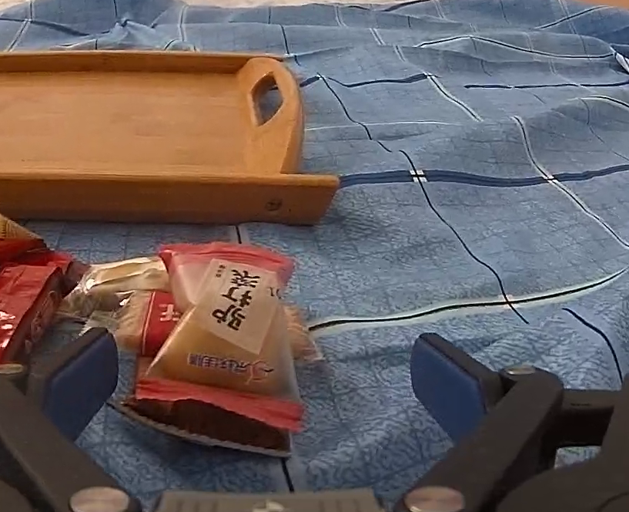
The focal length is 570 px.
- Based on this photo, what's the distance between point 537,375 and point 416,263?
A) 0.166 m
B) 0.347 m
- A
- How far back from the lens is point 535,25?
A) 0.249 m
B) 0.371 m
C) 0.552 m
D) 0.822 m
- D
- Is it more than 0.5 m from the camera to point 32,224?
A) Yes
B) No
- B
